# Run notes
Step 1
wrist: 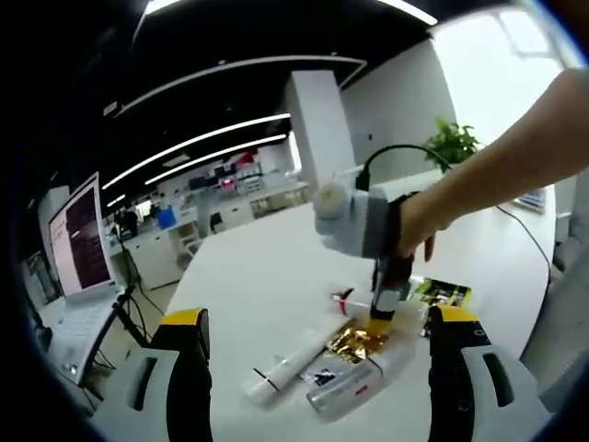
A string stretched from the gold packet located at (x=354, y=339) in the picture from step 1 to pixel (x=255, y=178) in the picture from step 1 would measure 2956 millimeters.
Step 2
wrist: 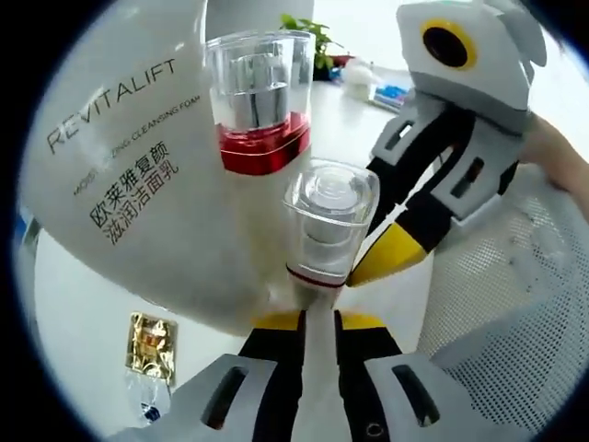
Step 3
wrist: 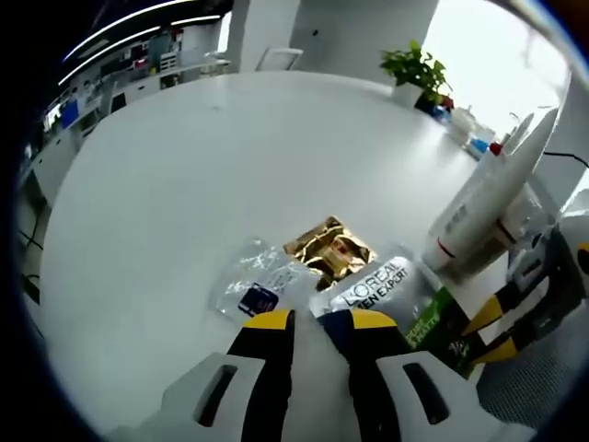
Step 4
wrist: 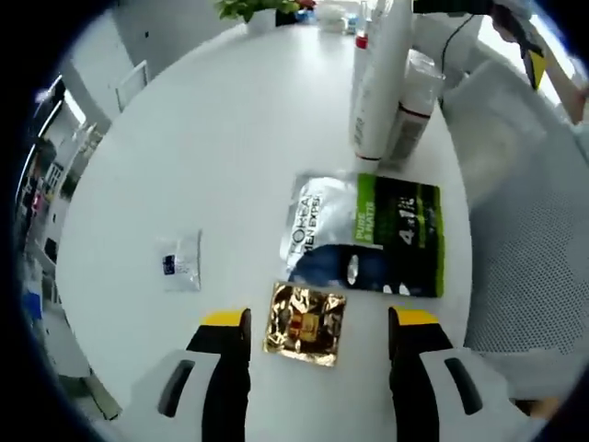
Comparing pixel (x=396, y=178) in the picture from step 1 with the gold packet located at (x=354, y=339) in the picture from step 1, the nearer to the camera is the gold packet located at (x=354, y=339) in the picture from step 1.
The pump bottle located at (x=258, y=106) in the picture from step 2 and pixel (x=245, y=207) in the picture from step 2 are 36 millimeters apart.
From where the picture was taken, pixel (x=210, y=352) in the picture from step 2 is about 115 millimeters away.
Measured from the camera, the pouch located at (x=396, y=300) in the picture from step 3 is 136 millimeters away.
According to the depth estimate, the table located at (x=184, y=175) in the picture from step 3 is 185 millimeters from the camera.
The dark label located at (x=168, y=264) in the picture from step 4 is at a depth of 173 millimeters.
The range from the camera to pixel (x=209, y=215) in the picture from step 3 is 160 millimeters.
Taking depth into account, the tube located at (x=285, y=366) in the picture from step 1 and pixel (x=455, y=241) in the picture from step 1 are 445 millimeters apart.
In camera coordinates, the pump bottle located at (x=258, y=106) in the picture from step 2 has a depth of 52 millimeters.
